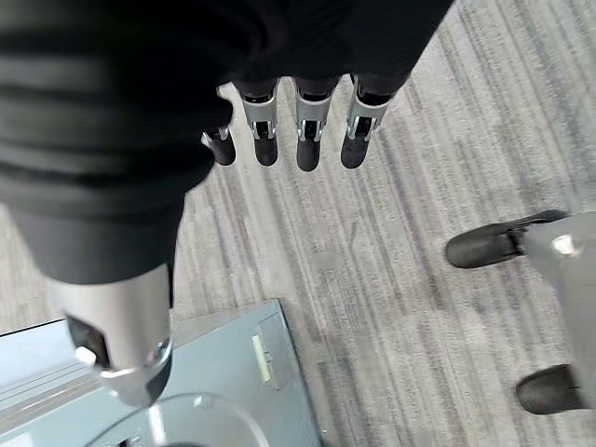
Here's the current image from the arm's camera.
By how much does the camera's distance to point (x=284, y=128) exceed its distance to point (x=155, y=305)?
24.6 in.
Find the distance between point (x=482, y=171) and the camera.
21.5 in.
What's the z-distance of point (x=273, y=319) from the camera?
26.5 in.
Estimate how far from the lens point (x=369, y=233) is.
24.5 in.
How far back from the lens is point (x=188, y=123)?
2.1 in.
Please report the distance between the lens and point (x=408, y=412).
24.1 in.
